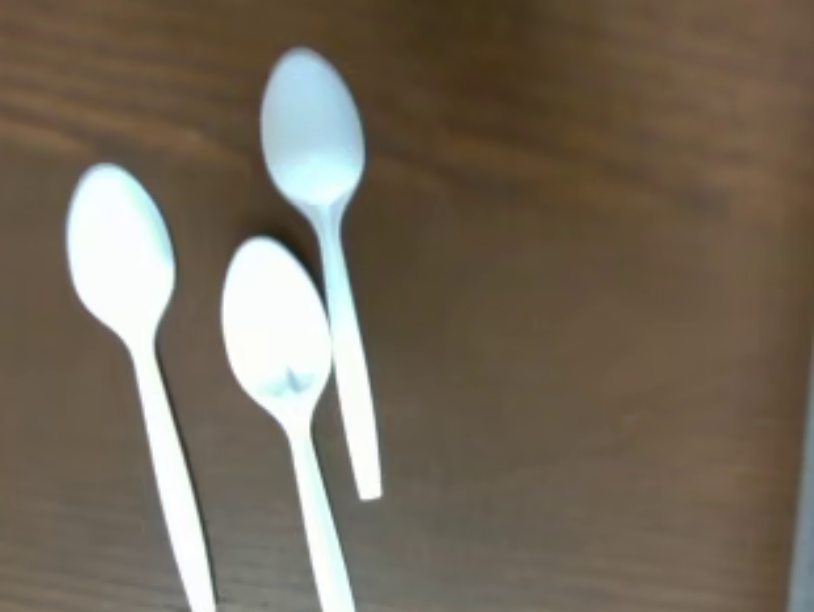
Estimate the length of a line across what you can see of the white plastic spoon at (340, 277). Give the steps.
True size ≈ 16.8 cm
Edge pixels: (295, 51), (383, 492)
Size in the image = √((383 - 295)² + (492 - 51)²) = 450 px
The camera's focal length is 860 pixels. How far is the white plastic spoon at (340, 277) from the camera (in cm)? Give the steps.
Depth = focal length × true size / size in the image = 860 × 16.8 / 450 = 32.1 cm
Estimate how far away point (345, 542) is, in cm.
31.7
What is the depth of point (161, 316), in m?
0.315
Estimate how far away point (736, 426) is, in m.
0.327
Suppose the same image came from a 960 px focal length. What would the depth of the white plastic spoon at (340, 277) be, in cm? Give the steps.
Depth = focal length × true size / size in the image = 960 × 16.8 / 450 = 35.8 cm
